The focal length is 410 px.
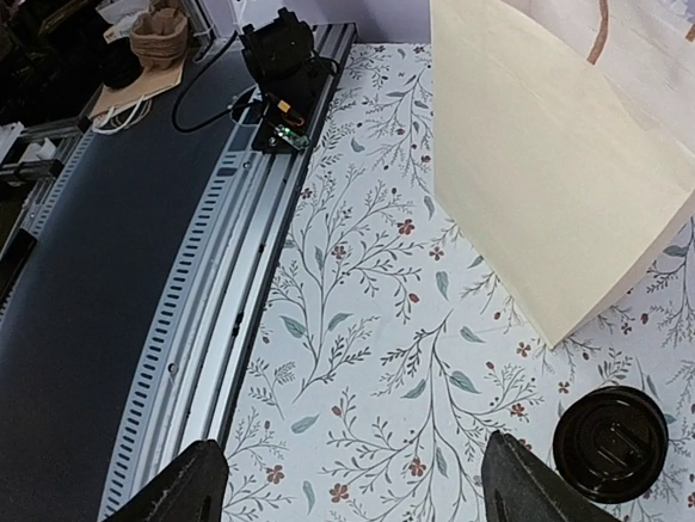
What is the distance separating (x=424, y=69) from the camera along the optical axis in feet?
1.81

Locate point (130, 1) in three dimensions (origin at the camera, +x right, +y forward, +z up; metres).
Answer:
(-0.492, 0.701, 0.585)

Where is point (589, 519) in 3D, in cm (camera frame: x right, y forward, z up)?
(4.3, 5.3, -4.6)

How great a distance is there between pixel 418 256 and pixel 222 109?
0.40 meters

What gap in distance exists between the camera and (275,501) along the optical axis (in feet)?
1.09

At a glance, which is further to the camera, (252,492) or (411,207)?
(411,207)

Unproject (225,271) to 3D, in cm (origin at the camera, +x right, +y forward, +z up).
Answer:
(-14.0, 45.3, -1.3)

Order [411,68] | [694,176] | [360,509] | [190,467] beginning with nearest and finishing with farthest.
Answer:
[190,467] < [694,176] < [360,509] < [411,68]

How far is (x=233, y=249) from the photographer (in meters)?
0.47

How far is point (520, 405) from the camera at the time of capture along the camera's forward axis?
33.2 cm

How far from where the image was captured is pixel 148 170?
565 mm

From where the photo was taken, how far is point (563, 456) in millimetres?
254

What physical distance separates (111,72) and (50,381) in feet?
1.95

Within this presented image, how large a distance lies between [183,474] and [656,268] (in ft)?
1.53

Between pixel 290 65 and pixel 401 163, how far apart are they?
186mm

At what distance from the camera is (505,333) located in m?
0.36

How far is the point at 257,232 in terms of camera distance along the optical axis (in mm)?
470

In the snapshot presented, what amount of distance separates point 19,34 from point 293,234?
356.3cm

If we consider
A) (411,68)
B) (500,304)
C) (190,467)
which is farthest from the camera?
(411,68)

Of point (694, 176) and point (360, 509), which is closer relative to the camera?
point (694, 176)

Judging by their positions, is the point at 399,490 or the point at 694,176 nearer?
the point at 694,176

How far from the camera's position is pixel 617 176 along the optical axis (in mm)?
168

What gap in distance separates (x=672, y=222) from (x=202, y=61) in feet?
2.53
